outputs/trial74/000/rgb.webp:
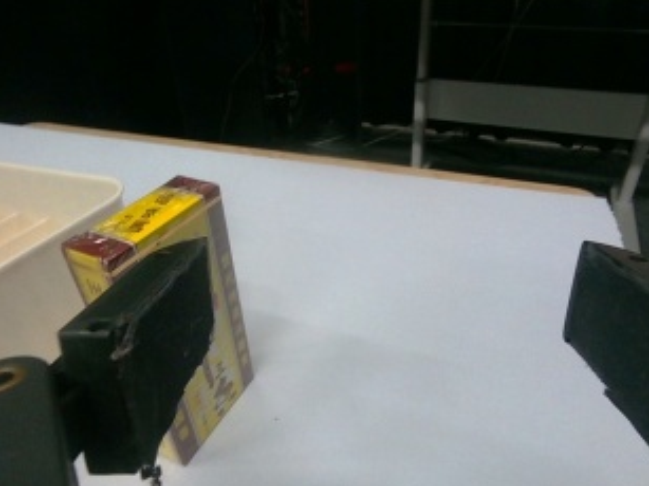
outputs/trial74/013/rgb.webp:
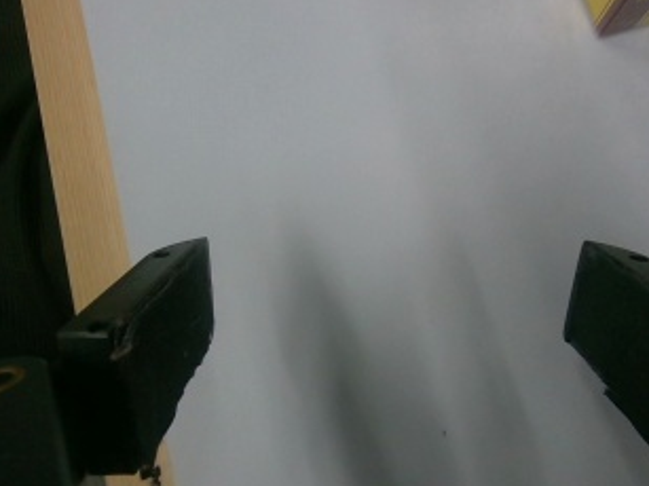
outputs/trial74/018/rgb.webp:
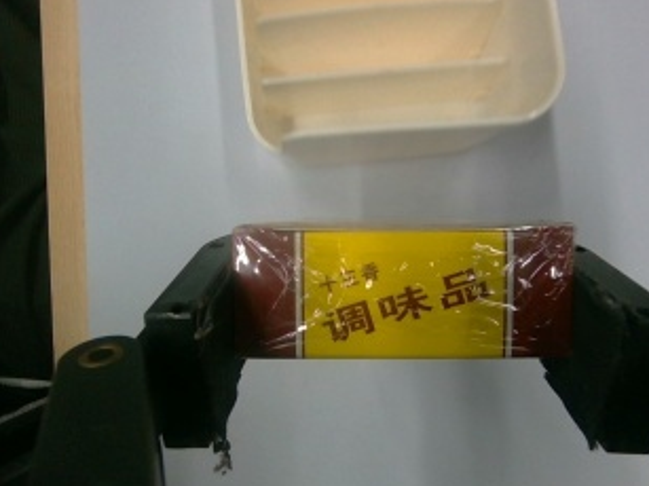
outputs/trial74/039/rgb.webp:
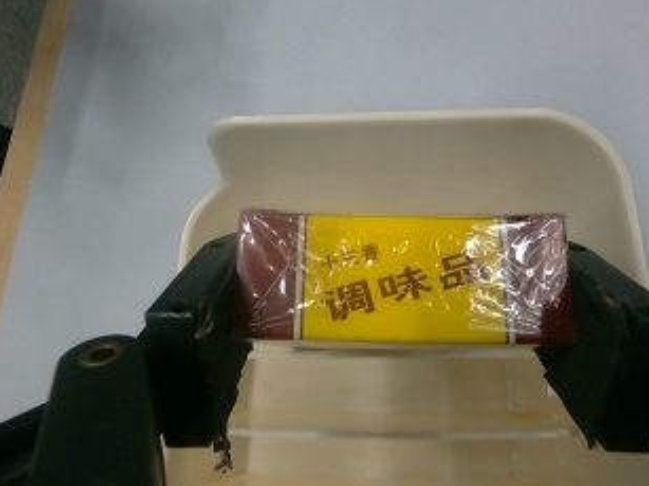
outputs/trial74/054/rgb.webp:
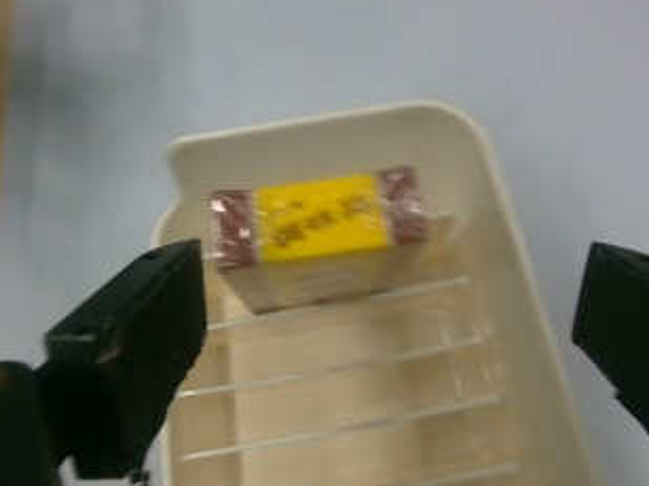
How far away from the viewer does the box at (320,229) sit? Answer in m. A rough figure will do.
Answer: 0.13 m.
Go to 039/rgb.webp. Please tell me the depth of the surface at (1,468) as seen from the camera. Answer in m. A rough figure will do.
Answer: 0.06 m.
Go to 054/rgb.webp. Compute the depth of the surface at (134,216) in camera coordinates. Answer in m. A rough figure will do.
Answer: 0.27 m.
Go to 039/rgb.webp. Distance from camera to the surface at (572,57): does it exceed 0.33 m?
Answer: No.
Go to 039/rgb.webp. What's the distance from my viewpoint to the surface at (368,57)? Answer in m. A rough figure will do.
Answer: 0.25 m.
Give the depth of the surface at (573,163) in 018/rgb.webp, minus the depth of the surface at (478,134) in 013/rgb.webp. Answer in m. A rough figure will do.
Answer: 0.14 m.
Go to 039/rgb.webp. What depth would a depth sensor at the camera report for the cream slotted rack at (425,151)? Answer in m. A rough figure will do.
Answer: 0.15 m.
